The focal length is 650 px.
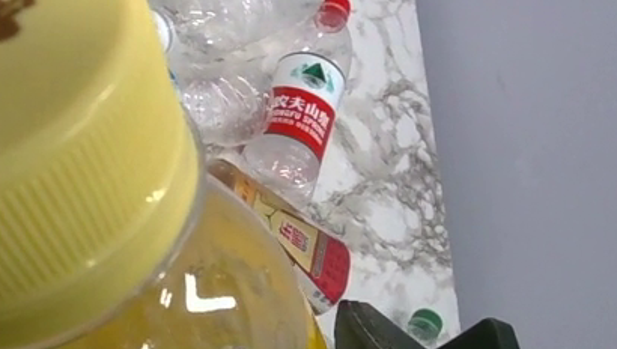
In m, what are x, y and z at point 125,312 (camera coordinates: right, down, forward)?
(-0.021, 0.016, 0.071)

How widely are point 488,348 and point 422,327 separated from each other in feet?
1.481

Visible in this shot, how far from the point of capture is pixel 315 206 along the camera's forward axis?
61.2cm

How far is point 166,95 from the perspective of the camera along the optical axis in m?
0.062

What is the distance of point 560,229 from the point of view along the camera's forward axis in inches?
31.42

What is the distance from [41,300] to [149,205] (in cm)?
1.3

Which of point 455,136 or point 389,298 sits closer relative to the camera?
point 389,298

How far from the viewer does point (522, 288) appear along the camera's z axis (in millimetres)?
820

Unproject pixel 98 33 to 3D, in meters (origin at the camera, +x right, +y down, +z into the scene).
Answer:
(-0.018, -0.012, 0.056)

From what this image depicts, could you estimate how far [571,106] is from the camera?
79.8 cm

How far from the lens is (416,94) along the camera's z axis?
0.823 metres

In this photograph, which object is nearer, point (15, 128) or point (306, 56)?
point (15, 128)

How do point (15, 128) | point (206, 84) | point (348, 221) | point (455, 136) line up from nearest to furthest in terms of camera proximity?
1. point (15, 128)
2. point (206, 84)
3. point (348, 221)
4. point (455, 136)

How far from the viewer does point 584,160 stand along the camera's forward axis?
0.788 metres

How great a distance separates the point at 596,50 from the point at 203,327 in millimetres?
798

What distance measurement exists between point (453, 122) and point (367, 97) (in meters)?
0.197

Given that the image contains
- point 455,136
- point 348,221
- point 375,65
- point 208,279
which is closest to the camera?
point 208,279

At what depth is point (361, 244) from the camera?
0.668m

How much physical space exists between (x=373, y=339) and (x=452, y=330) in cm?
72.3

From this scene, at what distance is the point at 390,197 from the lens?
28.74 inches

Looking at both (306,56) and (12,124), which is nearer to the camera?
(12,124)

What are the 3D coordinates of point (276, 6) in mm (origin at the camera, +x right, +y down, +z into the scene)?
(-31, -150, 606)

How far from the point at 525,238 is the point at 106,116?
820 millimetres
